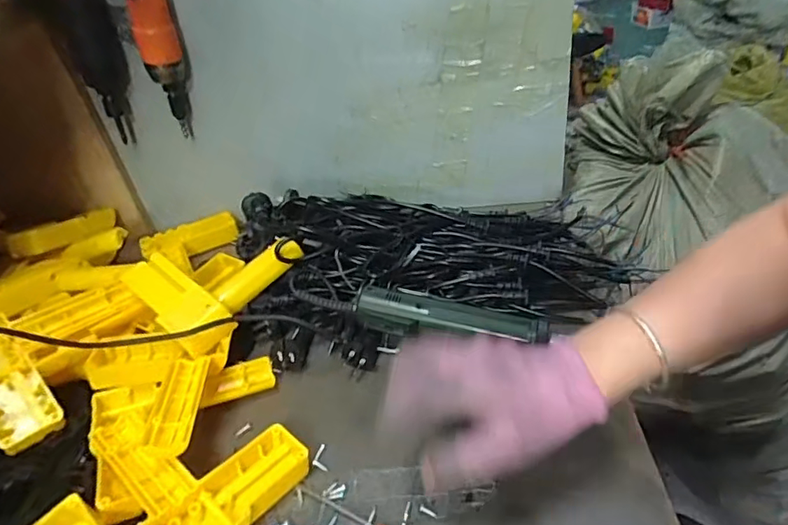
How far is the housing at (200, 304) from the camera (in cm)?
51.4
